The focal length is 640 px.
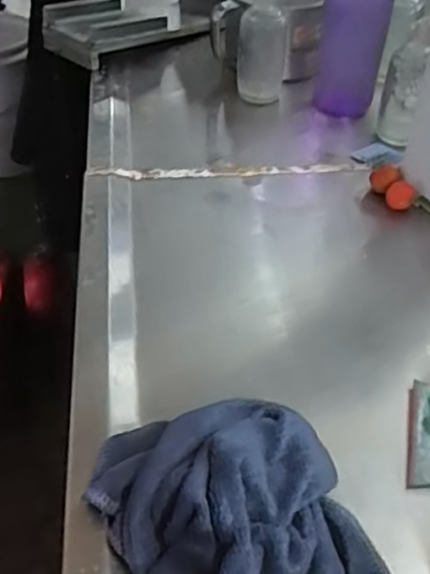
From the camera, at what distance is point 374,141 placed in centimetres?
73.3

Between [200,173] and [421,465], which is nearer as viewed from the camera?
[421,465]

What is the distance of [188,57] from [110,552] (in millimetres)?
709

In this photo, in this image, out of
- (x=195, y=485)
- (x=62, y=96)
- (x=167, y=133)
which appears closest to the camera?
(x=195, y=485)

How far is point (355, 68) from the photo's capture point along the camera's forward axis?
30.32 inches

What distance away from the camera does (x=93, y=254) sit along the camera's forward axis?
543 millimetres

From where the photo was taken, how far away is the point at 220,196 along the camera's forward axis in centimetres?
62.7

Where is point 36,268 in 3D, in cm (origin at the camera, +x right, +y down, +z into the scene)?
(-26.3, -2.7, 96.0)

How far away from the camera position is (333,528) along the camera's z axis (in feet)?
1.129

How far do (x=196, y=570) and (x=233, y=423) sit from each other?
0.082m

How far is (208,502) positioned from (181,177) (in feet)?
1.300

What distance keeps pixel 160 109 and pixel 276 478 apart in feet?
1.820

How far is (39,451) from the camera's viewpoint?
35.38 inches

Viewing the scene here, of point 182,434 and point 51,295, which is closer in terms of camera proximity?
point 182,434

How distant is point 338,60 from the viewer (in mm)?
760

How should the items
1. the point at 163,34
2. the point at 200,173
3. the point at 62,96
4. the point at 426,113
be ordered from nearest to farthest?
the point at 426,113 < the point at 200,173 < the point at 163,34 < the point at 62,96

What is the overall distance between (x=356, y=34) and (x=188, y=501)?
23.31 inches

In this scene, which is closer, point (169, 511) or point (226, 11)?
point (169, 511)

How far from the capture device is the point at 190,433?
14.41 inches

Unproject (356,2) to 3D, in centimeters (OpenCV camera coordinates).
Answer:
(15.3, -30.8, 69.5)

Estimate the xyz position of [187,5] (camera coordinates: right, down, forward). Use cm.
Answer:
(-4.1, -43.5, 100.6)

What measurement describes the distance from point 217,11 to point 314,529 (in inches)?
24.74

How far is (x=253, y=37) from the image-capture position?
73.2 cm
